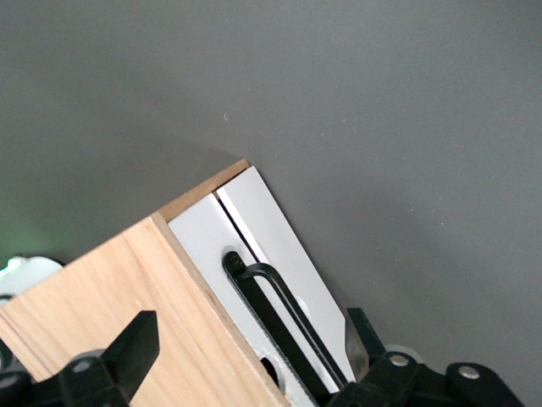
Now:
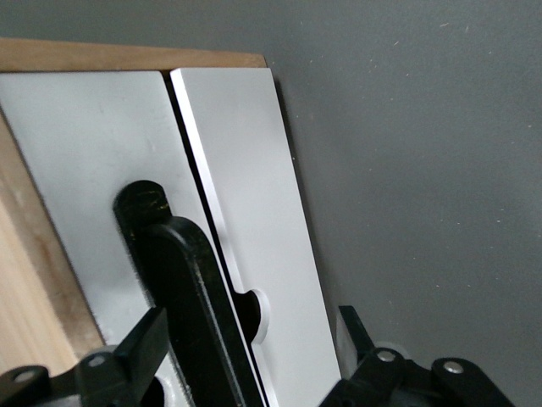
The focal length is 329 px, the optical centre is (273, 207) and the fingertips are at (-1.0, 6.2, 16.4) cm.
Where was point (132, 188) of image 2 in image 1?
[227, 257]
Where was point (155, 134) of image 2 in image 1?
[222, 226]
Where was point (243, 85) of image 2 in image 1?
[247, 182]
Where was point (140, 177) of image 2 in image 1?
[226, 250]
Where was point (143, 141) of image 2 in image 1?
[219, 231]
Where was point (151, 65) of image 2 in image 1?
[208, 191]
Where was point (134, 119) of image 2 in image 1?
[213, 222]
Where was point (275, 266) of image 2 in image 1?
[300, 282]
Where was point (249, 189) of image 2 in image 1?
[272, 240]
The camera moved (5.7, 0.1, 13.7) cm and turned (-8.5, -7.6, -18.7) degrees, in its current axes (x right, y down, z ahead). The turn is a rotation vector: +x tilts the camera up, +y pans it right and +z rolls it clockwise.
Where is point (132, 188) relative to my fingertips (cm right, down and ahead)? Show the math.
In image 1: (227, 257)
Lens distortion: small
Without the rotation = (227, 257) rotated by (8.5, 7.6, 18.7) degrees = (265, 198)
Shift in x = 265 − 132 = 133 px
Pixels from centre = 265 − 273 = -8 px
Depth = (focal length × move right − pixels from centre × move ahead) ÷ shift = (329 × 5.7 − (-8) × 13.7) ÷ 133 = (1875.3 − (-109.6)) ÷ 133 = 1984.9 ÷ 133 = 14.9 cm
Right of the camera = (x − centre x) × depth ÷ focal length = (132 − 273) × 14.9 ÷ 329 = -6.4 cm
Down from the camera = (y − centre y) × depth ÷ focal length = (188 − 207) × 14.9 ÷ 329 = -0.9 cm
Offset = (right, down, depth) − fingertips = (-6.4, -0.9, 14.9) − (-1.0, 6.2, 16.4) = (-5.4, -7.1, -1.5) cm
Between the fingers? no
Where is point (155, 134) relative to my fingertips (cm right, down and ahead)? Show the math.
In image 1: (222, 226)
Lens distortion: small
Without the rotation = (222, 226) rotated by (8.5, 7.6, 18.7) degrees = (270, 168)
Shift in x = 270 − 155 = 115 px
Pixels from centre = 270 − 273 = -3 px
Depth = (focal length × move right − pixels from centre × move ahead) ÷ shift = (329 × 5.7 − (-3) × 13.7) ÷ 115 = (1875.3 − (-41.1)) ÷ 115 = 1916.4 ÷ 115 = 16.7 cm
Right of the camera = (x − centre x) × depth ÷ focal length = (155 − 273) × 16.7 ÷ 329 = -6.0 cm
Down from the camera = (y − centre y) × depth ÷ focal length = (134 − 207) × 16.7 ÷ 329 = -3.7 cm
Offset = (right, down, depth) − fingertips = (-6.0, -3.7, 16.7) − (-1.0, 6.2, 16.4) = (-5.0, -9.9, 0.3) cm
Between the fingers? no
